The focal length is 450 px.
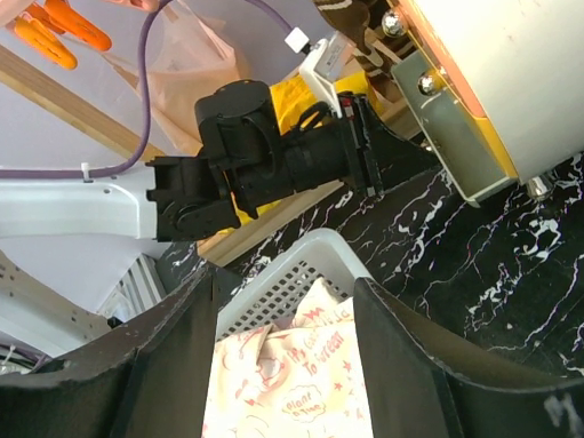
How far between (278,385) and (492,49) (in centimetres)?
31.1

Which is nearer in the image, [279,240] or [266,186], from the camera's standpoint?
[266,186]

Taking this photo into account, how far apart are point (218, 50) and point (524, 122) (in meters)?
0.477

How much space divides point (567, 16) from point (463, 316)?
0.272 meters

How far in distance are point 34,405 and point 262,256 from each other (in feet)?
2.039

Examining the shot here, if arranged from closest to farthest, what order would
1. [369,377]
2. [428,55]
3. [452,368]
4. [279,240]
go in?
[452,368] → [369,377] → [428,55] → [279,240]

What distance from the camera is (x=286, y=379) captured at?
0.395 m

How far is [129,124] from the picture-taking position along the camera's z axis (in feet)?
2.549

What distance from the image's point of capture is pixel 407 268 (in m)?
0.500

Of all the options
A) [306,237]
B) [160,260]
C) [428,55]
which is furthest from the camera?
[160,260]

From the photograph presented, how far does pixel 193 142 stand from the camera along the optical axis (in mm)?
717

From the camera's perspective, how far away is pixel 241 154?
372 millimetres

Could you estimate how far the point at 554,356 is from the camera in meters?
0.372

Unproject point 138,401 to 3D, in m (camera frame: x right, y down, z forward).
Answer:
(-0.026, 0.031, 0.074)

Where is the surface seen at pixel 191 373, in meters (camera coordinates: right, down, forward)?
(-0.026, 0.039, 0.113)

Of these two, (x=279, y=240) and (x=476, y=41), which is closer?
(x=476, y=41)

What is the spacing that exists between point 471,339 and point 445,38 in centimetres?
27.5

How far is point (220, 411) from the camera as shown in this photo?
0.423m

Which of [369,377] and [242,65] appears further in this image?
[242,65]

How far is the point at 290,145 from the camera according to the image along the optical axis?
388 millimetres

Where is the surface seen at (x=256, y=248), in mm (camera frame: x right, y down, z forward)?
(-54, 45, 681)

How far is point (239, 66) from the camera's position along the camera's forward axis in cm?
68.3

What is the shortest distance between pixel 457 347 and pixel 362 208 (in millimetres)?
501
